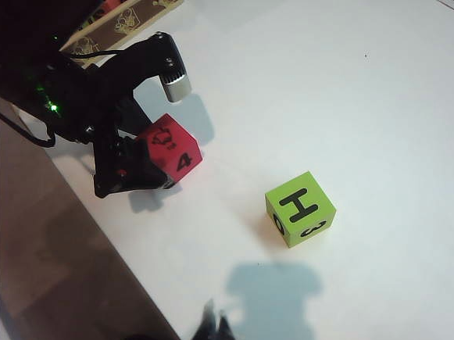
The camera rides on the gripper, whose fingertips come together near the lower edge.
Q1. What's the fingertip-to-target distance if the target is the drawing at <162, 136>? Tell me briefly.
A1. Something like 0.32m.

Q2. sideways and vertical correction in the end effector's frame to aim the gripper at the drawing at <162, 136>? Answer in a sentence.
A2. The gripper should go 0.09m to the left and 0.08m down.

